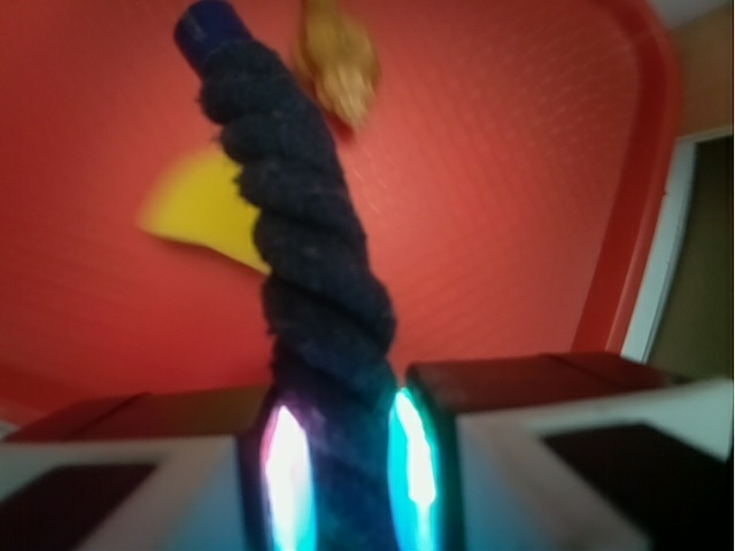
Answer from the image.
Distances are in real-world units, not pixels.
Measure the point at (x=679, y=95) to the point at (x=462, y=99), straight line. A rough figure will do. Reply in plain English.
About 13 cm.
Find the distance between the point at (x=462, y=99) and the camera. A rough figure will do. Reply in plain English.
It's 17 cm away.
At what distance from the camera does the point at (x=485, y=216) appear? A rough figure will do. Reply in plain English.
That's 18 cm.
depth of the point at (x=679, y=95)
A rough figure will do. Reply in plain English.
Looks like 18 cm.
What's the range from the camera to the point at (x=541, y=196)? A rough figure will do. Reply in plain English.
Depth: 18 cm.
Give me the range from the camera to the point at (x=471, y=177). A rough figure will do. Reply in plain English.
Its depth is about 18 cm.
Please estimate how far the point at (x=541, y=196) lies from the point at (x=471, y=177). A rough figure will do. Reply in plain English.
Roughly 4 cm in a straight line.
